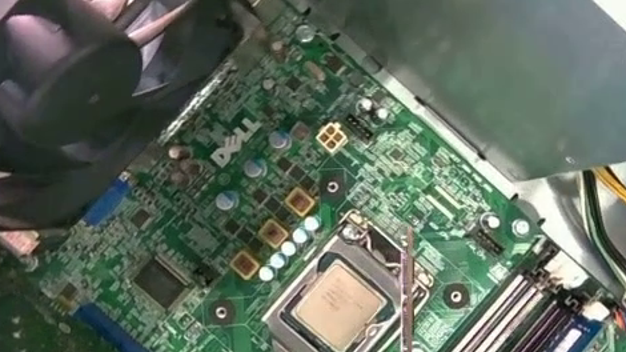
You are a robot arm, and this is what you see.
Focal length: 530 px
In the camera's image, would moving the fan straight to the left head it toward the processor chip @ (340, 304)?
No.
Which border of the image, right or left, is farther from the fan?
Right.
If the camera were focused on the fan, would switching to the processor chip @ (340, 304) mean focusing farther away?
Yes.
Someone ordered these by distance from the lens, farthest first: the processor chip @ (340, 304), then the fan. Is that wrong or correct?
Correct.
